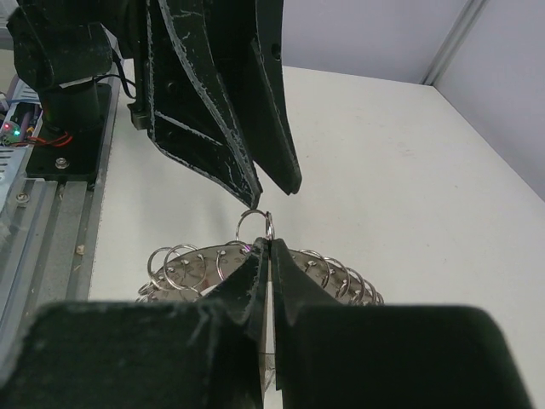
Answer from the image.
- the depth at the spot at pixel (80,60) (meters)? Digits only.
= 0.338
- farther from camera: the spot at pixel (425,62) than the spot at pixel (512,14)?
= yep
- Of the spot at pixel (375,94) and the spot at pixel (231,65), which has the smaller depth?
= spot at pixel (231,65)
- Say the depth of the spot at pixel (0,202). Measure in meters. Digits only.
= 0.336
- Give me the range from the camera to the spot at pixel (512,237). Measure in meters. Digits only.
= 0.485
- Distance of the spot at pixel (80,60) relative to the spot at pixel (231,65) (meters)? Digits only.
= 0.239
